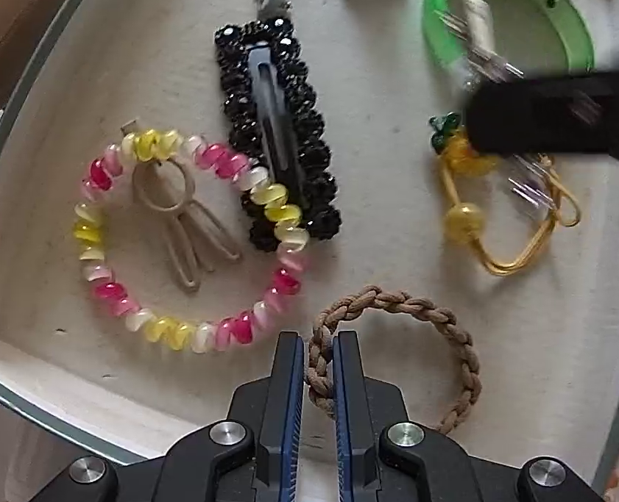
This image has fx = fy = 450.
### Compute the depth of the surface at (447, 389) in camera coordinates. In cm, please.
14.2cm

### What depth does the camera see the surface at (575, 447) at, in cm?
13.4cm

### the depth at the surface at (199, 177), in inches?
5.5in

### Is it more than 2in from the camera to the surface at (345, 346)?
Yep

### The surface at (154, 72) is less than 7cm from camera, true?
Nope

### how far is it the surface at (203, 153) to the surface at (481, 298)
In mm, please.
101mm

